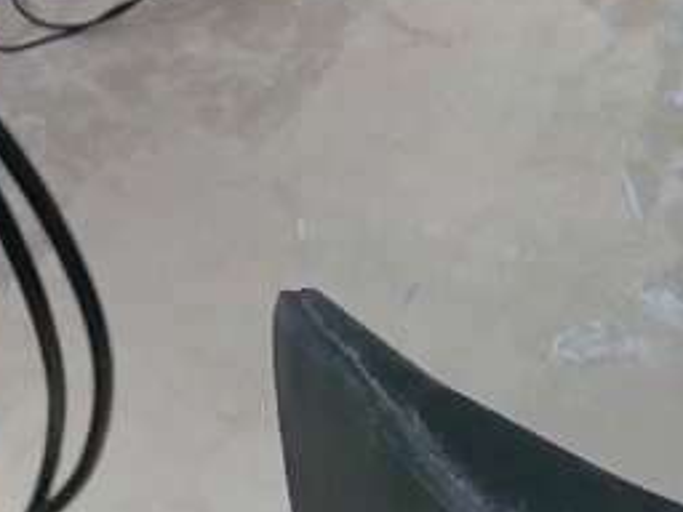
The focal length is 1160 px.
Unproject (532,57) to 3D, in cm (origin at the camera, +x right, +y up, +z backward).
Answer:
(6.4, 7.0, -42.8)

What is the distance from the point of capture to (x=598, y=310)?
373 millimetres

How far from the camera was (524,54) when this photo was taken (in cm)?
42.9

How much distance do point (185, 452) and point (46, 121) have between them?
195 millimetres

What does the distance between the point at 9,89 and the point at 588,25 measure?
277mm

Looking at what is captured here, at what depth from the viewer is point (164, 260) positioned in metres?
0.454

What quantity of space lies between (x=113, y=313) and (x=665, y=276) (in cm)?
20.2

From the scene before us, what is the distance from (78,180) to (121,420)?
0.400 feet

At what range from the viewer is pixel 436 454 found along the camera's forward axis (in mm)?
95

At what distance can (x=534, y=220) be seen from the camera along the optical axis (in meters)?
0.396

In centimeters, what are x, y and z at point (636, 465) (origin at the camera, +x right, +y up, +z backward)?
(7.8, -5.7, -34.7)

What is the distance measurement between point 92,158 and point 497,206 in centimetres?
18.8

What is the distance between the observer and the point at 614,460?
35.0 centimetres

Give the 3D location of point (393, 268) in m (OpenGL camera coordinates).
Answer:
(0.016, -0.004, -0.409)

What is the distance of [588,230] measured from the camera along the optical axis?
0.387 m

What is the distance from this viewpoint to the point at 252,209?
0.448 m

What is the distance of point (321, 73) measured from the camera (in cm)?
46.7
